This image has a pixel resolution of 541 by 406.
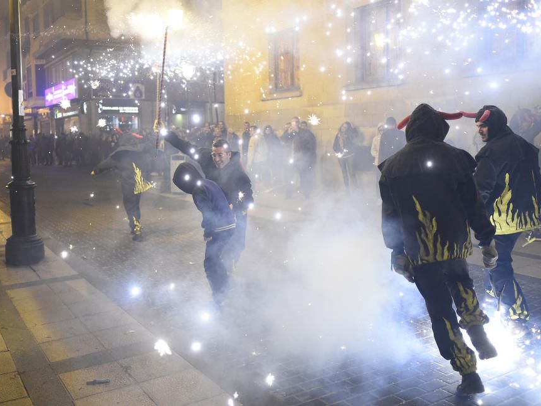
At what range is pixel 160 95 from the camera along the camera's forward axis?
659 cm

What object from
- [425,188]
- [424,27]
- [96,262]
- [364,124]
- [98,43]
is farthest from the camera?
[98,43]

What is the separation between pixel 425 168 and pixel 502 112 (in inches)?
59.1

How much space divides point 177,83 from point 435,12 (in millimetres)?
22802

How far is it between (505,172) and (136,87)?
17.7 meters

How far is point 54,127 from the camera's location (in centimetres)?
3589

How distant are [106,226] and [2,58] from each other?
49051 millimetres

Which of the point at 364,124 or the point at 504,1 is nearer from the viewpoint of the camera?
the point at 504,1

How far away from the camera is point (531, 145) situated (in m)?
4.57

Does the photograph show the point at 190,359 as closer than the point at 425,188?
No

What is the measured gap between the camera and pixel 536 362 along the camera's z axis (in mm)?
3922

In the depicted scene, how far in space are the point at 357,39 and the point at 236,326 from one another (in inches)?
388

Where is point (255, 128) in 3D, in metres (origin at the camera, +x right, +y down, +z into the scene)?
(-0.39, -1.90, 14.06)

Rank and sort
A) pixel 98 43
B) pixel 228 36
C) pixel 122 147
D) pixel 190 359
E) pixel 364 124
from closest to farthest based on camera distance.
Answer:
pixel 190 359
pixel 122 147
pixel 364 124
pixel 228 36
pixel 98 43

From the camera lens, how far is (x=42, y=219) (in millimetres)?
10906

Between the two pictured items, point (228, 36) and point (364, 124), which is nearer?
point (364, 124)

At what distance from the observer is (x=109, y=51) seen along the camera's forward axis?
2962cm

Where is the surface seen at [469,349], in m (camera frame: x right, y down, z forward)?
(1.22, 0.90, 3.40)

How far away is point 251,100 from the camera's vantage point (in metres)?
16.6

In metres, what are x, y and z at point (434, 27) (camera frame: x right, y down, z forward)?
(3.16, -3.38, 10.63)

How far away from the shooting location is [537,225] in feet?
14.9

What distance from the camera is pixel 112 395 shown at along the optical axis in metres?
3.51

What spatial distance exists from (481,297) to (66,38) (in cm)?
2890
